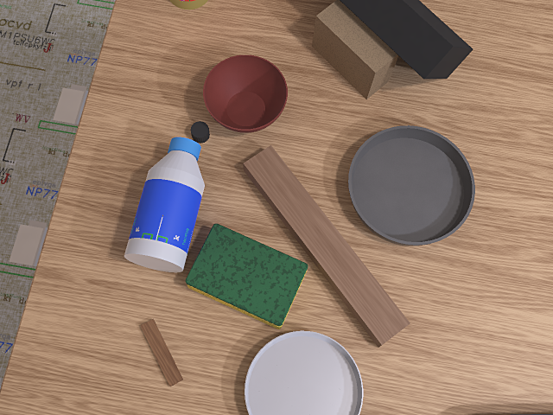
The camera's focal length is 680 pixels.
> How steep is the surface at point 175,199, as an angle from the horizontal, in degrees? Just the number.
20
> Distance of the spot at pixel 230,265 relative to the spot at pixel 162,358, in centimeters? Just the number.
10.4
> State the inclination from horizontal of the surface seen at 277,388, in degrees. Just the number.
0
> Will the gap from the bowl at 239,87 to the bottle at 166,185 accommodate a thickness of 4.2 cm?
No
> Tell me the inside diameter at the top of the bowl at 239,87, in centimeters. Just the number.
8.1
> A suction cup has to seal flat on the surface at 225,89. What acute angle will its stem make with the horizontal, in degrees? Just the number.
38
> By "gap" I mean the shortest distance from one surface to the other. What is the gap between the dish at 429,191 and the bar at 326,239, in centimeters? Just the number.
2.5
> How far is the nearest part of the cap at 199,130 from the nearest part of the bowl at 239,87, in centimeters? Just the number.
1.3
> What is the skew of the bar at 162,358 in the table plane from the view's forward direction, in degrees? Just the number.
34
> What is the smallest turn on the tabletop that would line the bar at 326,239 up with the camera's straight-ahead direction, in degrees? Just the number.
41
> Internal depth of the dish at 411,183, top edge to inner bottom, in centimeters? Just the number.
1.6
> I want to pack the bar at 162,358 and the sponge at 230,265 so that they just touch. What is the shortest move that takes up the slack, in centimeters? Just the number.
4.3
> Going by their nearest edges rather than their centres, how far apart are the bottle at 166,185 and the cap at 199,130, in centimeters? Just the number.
1.5
